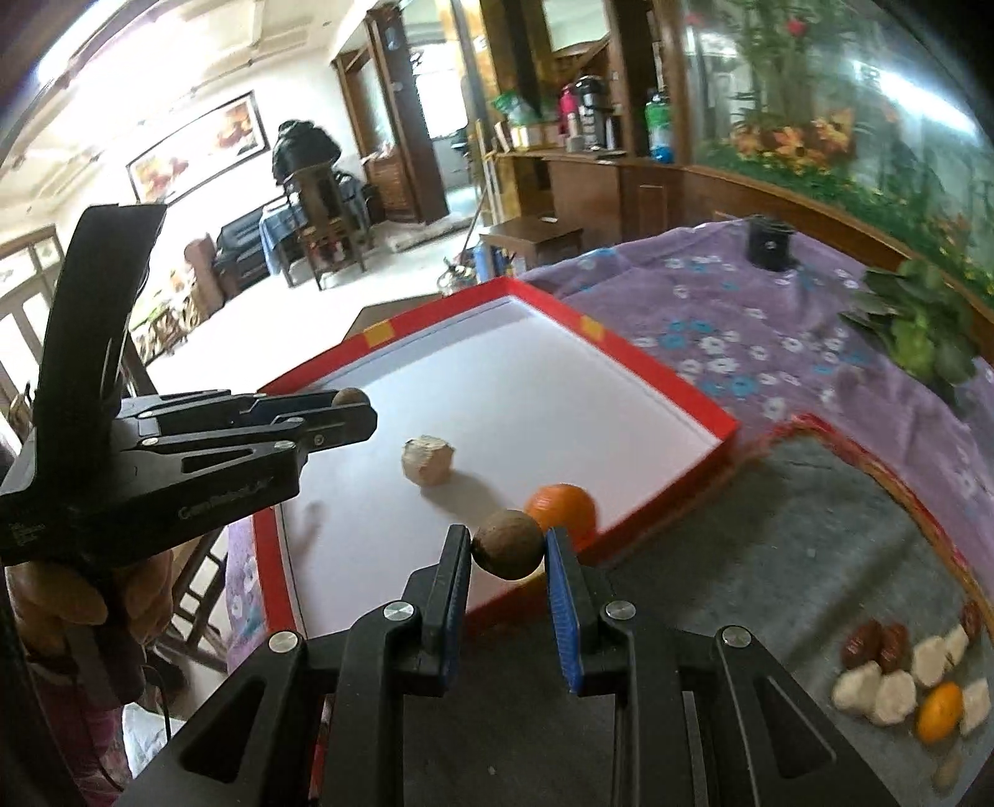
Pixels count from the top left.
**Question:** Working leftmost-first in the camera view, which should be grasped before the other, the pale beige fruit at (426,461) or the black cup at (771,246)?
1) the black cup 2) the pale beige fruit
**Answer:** 2

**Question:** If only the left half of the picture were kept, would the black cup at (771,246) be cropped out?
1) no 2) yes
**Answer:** 2

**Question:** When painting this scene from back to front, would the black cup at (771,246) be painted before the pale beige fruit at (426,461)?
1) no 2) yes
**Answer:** 2

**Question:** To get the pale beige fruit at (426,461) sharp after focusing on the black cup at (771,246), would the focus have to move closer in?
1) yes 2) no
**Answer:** 1

